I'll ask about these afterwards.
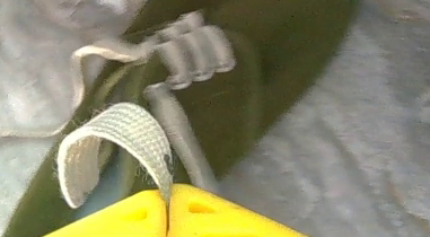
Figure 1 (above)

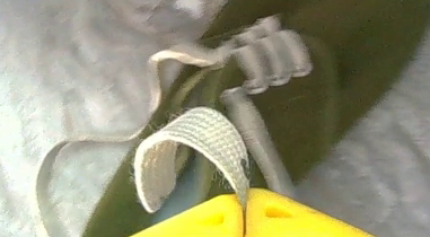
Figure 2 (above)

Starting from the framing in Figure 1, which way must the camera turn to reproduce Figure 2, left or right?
Left.
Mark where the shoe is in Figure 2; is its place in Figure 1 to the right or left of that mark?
Left.
